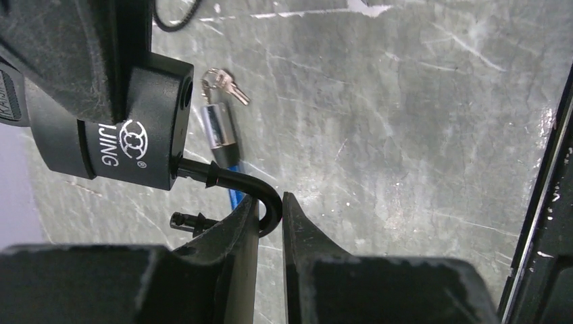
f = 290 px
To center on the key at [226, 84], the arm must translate left.
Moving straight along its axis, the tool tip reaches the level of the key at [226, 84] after 15.0 cm.
